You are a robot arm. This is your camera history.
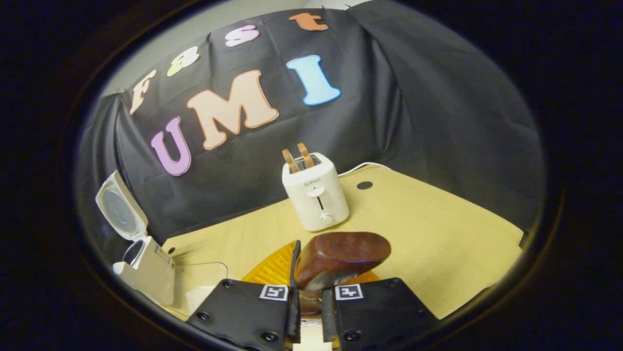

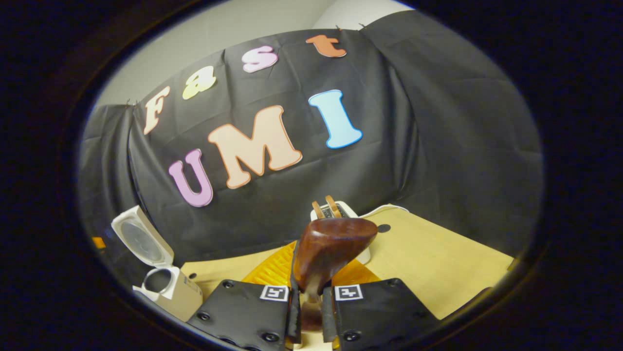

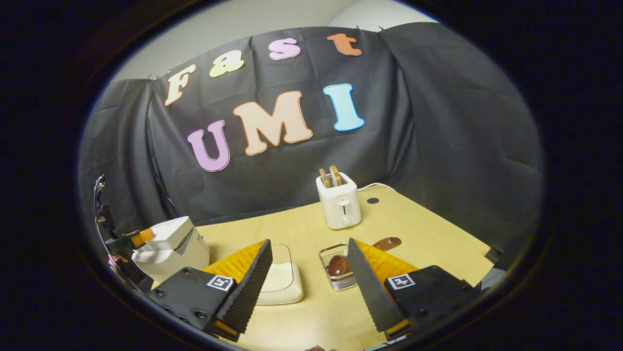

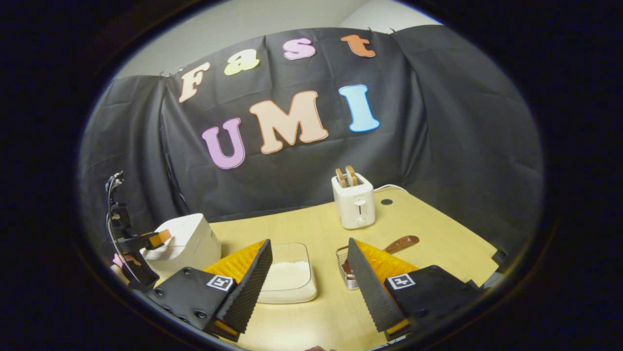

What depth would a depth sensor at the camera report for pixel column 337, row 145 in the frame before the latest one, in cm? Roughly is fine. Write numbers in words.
Eighty centimetres
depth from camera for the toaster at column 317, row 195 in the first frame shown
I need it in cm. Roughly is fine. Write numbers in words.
Thirty-one centimetres
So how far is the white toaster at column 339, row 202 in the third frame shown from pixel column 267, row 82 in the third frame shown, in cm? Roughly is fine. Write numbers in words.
Seventy-eight centimetres
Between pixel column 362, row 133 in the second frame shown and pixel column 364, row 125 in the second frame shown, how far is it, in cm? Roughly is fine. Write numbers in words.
Five centimetres
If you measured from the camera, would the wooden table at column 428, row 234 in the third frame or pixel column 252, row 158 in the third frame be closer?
The wooden table at column 428, row 234 in the third frame
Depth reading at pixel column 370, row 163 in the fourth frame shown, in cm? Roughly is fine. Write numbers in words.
Eighty centimetres
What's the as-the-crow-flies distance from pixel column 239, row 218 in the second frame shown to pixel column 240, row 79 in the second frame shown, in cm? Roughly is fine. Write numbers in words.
Seventy-eight centimetres
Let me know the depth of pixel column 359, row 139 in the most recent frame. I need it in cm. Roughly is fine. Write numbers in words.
Seventy-eight centimetres
